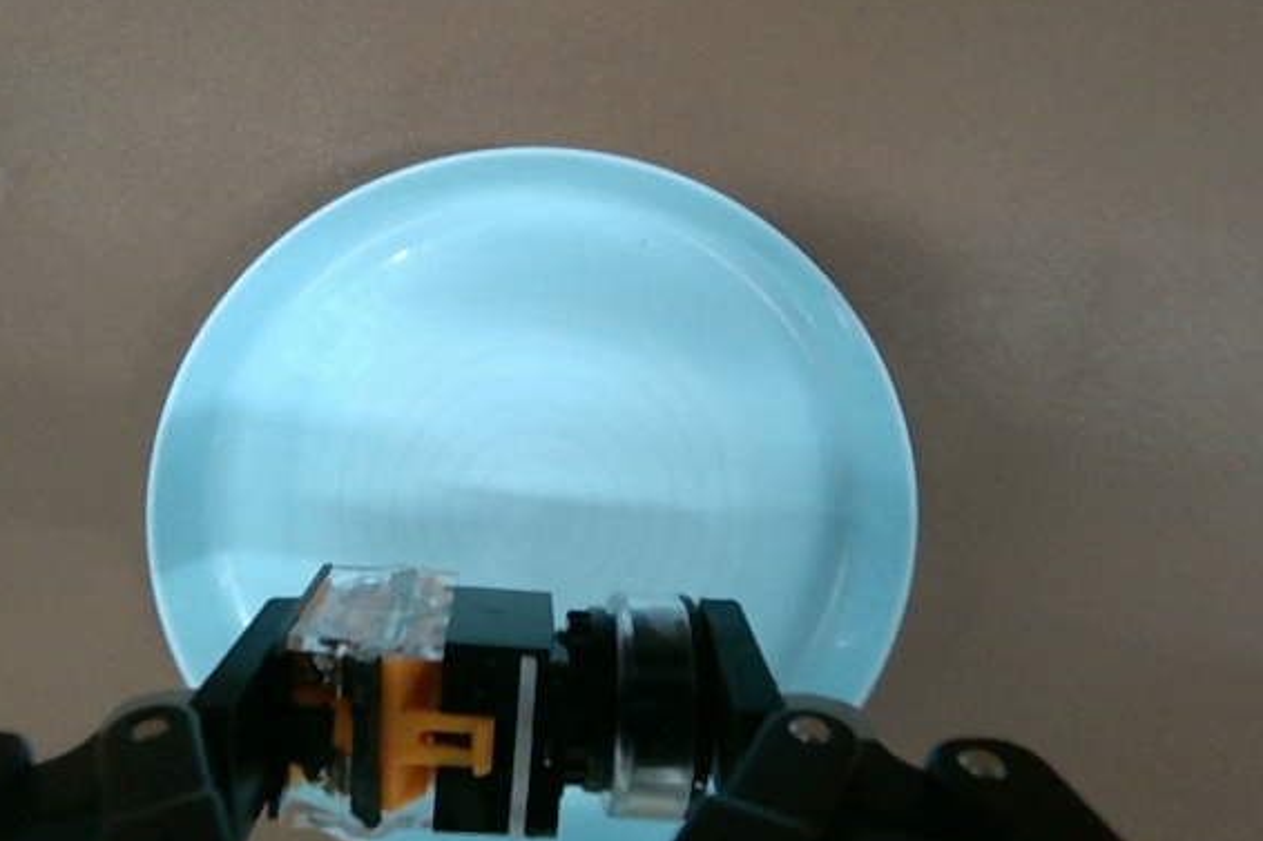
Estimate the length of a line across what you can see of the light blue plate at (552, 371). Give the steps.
Physical span ≈ 17.6 cm
Opposite edges: (166, 410), (904, 430)
Apparent span = √((904 − 166)² + (430 − 410)²) = 738 px
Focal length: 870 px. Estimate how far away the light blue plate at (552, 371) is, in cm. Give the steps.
Distance from the camera = focal length × physical span / apparent span = 870 × 17.6 / 738 = 20.7 cm
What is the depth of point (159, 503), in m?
0.205
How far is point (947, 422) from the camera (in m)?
0.226
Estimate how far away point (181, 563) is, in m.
0.209
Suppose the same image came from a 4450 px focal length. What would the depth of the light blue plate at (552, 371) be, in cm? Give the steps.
Distance from the camera = focal length × physical span / apparent span = 4450 × 17.6 / 738 = 106.1 cm
